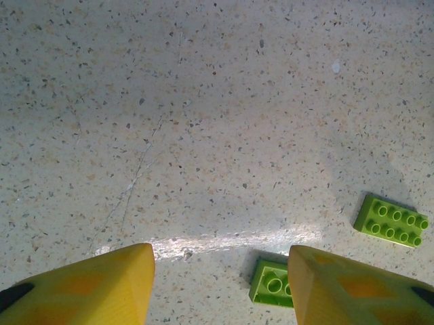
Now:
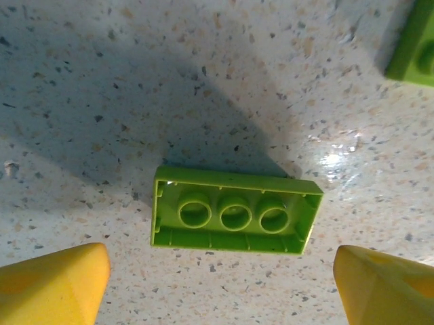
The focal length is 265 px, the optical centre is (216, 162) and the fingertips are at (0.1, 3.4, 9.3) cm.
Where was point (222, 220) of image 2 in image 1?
[286, 290]
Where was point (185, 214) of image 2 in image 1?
[268, 285]
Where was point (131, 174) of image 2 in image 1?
[242, 262]
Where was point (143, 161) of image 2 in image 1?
[250, 256]
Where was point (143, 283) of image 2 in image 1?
out of view
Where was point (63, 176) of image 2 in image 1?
[210, 261]
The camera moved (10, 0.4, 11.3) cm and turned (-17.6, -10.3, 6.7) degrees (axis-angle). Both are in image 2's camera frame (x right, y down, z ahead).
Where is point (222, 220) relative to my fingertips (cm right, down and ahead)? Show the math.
Same point in image 1: (286, 290)
Lens distortion: small
Corrected for the turn = (286, 290) rotated by (17.6, 10.3, -6.7) degrees = (341, 194)
Parallax in x = 341 - 222 = 119 px
Pixels from centre = 341 - 216 = 125 px
Depth = (focal length * move right - pixels from centre * move ahead) / parallax = (265 * 10 - 125 * 11.3) / 119 = (2650 - 1412.5) / 119 = 1237.5 / 119 = 10.4 cm
Right of the camera = (x - centre x) * depth / focal length = (222 - 216) * 10.4 / 265 = 0.2 cm
Down from the camera = (y - centre y) * depth / focal length = (220 - 162) * 10.4 / 265 = 2.3 cm
Offset = (right, down, depth) - fingertips = (0.2, 2.3, 10.4) - (0.1, 3.4, 9.3) = (0.1, -1.1, 1.1) cm
Would the fingertips close on that exact spot? maybe
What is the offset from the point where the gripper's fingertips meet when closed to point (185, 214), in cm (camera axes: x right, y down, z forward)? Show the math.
Same point in image 1: (268, 285)
Lens distortion: small
Corrected for the turn = (268, 285) rotated by (17.6, 10.3, -6.7) degrees = (322, 191)
Parallax in x = 322 - 185 = 137 px
Pixels from centre = 322 - 216 = 106 px
Depth = (focal length * move right - pixels from centre * move ahead) / parallax = (265 * 10 - 106 * 11.3) / 137 = (2650 - 1197.8) / 137 = 1452.2 / 137 = 10.6 cm
Right of the camera = (x - centre x) * depth / focal length = (185 - 216) * 10.6 / 265 = -1.2 cm
Down from the camera = (y - centre y) * depth / focal length = (214 - 162) * 10.6 / 265 = 2.1 cm
Offset = (right, down, depth) - fingertips = (-1.2, 2.1, 10.6) - (0.1, 3.4, 9.3) = (-1.3, -1.3, 1.3) cm
Would the fingertips close on that exact spot? no
